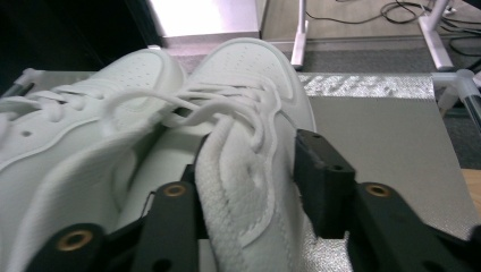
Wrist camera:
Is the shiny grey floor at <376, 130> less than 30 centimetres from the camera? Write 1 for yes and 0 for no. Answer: 1
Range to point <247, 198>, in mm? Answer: 80 millimetres
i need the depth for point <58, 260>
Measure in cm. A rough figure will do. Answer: 5 centimetres
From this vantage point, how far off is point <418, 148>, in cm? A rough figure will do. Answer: 17 centimetres
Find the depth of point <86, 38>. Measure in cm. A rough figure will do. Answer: 139 centimetres
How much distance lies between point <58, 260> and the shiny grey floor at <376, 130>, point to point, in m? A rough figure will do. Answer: 0.19 metres
